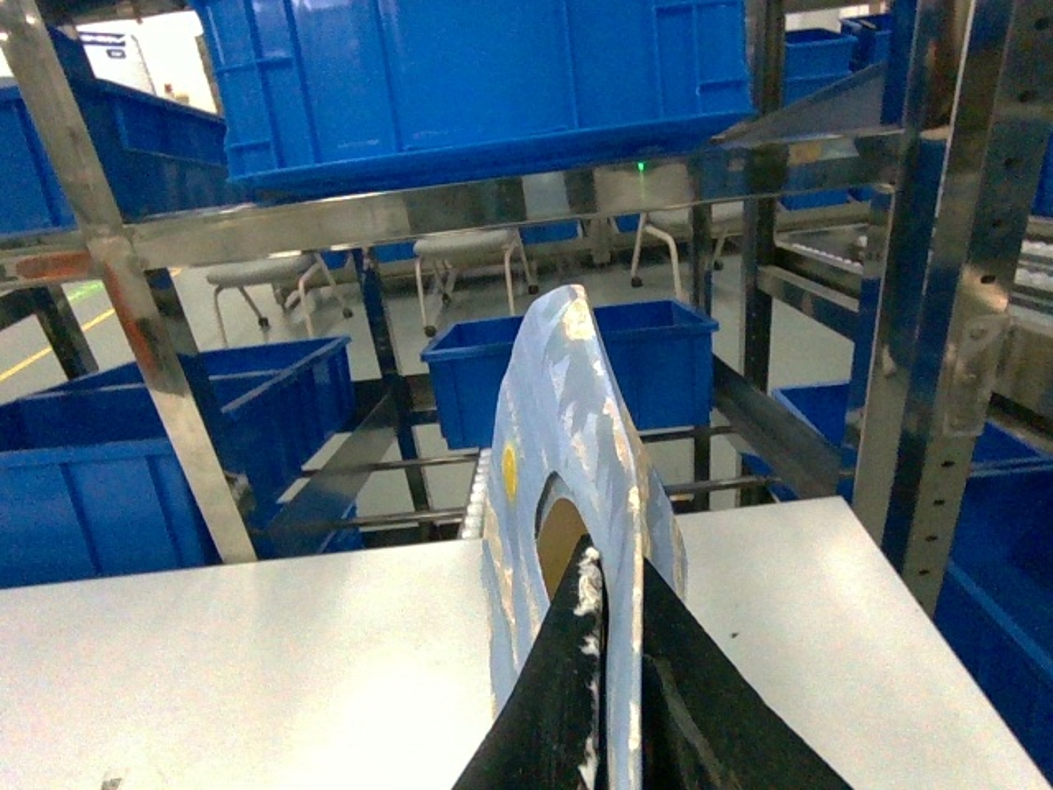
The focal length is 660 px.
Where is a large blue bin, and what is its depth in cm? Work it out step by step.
Position in the image: (349, 94)
Endpoints: (222, 97), (749, 97)
Size in the image = 749 − 222 = 527 px
Real size ≈ 40.5 cm
Depth = focal length × real size ÷ size in the image = 660 × 40.5 ÷ 527 = 50.7 cm
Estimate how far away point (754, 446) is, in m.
1.03
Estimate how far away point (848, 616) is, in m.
0.53
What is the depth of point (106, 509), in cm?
73.8
